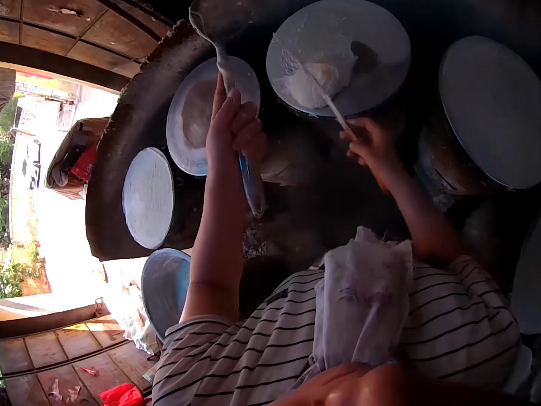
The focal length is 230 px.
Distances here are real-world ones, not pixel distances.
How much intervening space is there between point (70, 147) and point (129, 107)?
1.11m

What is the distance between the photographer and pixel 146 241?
29.94 inches

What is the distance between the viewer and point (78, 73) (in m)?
1.40

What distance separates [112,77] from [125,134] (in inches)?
45.02

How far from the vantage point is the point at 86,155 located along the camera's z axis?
4.553 feet

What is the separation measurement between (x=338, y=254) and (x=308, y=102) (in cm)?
36.6

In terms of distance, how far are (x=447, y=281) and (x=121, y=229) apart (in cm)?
124.6

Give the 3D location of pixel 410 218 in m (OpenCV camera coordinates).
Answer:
(0.239, 0.028, 0.343)

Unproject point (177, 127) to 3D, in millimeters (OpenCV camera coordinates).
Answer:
(-301, -242, 679)

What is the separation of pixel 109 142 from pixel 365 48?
1008 mm

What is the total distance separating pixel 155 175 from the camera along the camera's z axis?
2.415 feet

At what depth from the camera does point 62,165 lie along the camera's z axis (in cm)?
121.5

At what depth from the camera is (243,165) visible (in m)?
0.28

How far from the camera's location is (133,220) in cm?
79.9

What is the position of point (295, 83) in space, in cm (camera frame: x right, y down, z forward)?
(6.1, -28.5, 49.9)

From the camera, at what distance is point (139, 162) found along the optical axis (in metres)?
0.80

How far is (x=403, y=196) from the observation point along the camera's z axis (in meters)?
0.34

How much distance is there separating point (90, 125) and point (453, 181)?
2240mm
